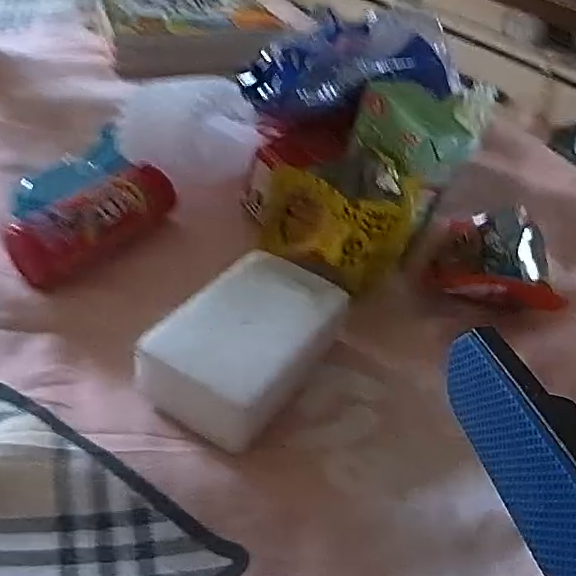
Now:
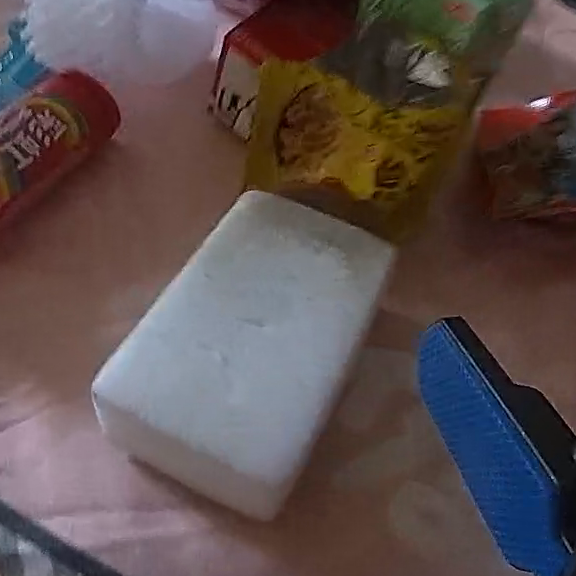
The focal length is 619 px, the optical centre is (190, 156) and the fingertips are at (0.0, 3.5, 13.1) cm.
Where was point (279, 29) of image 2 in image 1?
[292, 147]
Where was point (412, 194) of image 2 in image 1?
[368, 263]
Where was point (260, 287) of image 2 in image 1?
[253, 304]
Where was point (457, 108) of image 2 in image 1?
[400, 206]
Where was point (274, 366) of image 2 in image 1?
[255, 348]
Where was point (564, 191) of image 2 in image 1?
[491, 274]
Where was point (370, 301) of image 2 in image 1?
[325, 324]
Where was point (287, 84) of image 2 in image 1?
[290, 184]
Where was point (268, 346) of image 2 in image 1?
[253, 336]
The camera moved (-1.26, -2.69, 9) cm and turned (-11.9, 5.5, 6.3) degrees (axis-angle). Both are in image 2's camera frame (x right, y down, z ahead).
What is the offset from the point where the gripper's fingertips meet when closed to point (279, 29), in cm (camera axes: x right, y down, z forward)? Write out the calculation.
In image 1: (292, 147)
Lens distortion: small
Corrected for the turn = (292, 147) rotated by (11.9, -5.5, -6.3) degrees = (225, 9)
Shift in x = 225 − 279 = -54 px
Pixels from centre = 225 − 190 = 35 px
Depth = (focal length × move right − pixels from centre × move ahead) ÷ shift = (619 × (-1.26) − 35 × 9) ÷ (-54) = (-779.94 − 315) ÷ (-54) = -1094.94 ÷ (-54) = 20.3 cm
Right of the camera = (x − centre x) × depth ÷ focal length = (279 − 190) × 20.3 ÷ 619 = 2.9 cm
Down from the camera = (y − centre y) × depth ÷ focal length = (29 − 156) × 20.3 ÷ 619 = -4.2 cm
Offset = (right, down, depth) − fingertips = (2.9, -4.2, 20.3) − (0.0, 3.5, 13.1) = (2.9, -7.7, 7.2) cm
Would closing now pinch that exact spot? no
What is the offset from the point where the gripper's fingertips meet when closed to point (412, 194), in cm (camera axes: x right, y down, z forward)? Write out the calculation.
In image 1: (368, 263)
Lens distortion: small
Corrected for the turn = (368, 263) rotated by (11.9, -5.5, -6.3) degrees = (307, 116)
Shift in x = 307 − 412 = -105 px
Pixels from centre = 307 − 190 = 117 px
Depth = (focal length × move right − pixels from centre × move ahead) ÷ shift = (619 × (-1.26) − 117 × 9) ÷ (-105) = (-779.94 − 1053) ÷ (-105) = -1832.94 ÷ (-105) = 17.5 cm
Right of the camera ≈ 6.5 cm
Down from the camera ≈ 1.1 cm
Offset = (right, down, depth) − fingertips = (6.5, 1.1, 17.5) − (0.0, 3.5, 13.1) = (6.5, -2.4, 4.4) cm
Would closing now pinch that exact spot? no
